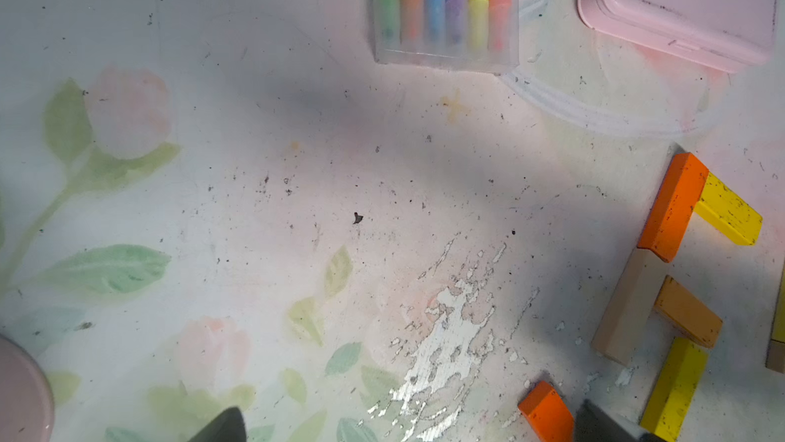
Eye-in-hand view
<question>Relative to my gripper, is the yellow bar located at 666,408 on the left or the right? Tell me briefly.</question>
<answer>Right, I think.</answer>
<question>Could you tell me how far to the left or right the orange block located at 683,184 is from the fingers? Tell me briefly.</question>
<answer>About 23.5 cm to the right, I think.</answer>
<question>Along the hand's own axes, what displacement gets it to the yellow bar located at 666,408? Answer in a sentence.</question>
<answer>The gripper should go 22.6 cm to the right, 18.2 cm down and 12.9 cm forward.</answer>
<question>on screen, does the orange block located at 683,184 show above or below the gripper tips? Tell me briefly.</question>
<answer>In the frame, the orange block located at 683,184 is above the gripper tips.</answer>
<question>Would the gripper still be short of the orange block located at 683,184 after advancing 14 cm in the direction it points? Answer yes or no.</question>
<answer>yes</answer>
